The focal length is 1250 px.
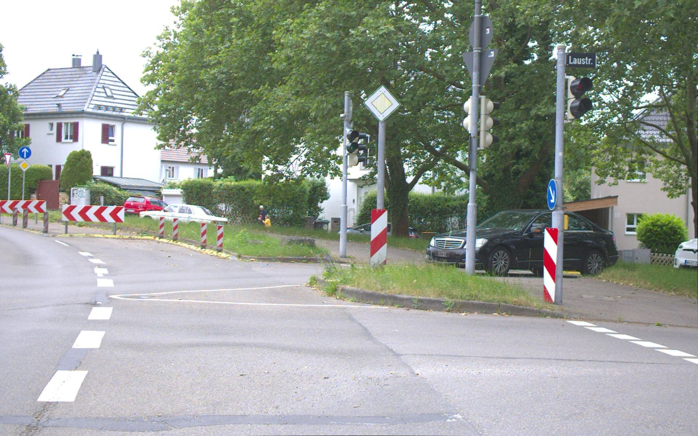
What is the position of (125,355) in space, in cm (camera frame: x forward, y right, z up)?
(1150, -204, -131)

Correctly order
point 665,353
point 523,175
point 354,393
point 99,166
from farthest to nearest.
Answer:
point 99,166 > point 523,175 > point 665,353 > point 354,393

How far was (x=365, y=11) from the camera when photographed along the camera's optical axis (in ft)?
110

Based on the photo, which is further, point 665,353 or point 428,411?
point 665,353

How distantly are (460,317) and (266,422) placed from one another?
24.7 feet

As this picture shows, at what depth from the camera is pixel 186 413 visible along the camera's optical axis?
853 cm

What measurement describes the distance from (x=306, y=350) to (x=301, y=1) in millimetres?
28091

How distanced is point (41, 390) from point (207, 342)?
3242 millimetres

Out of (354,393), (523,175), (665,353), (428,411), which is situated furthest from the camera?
(523,175)

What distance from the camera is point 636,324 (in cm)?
1569

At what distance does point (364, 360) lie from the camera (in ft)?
36.8

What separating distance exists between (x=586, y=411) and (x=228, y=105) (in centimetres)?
3560

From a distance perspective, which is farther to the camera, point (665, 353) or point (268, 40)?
point (268, 40)

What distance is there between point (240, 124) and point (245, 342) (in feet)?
126

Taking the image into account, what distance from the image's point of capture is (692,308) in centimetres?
1807

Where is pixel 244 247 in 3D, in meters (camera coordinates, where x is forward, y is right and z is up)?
(29.56, -2.42, -0.80)

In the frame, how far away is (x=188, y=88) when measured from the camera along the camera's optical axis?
4173cm

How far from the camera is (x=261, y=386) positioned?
985 cm

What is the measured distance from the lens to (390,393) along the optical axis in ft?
30.9

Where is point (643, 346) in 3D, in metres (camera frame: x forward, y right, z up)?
(13.41, 3.19, -1.42)

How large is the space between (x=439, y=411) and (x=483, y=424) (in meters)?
0.48

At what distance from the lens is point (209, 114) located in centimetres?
4789

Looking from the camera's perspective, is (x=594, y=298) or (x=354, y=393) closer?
(x=354, y=393)
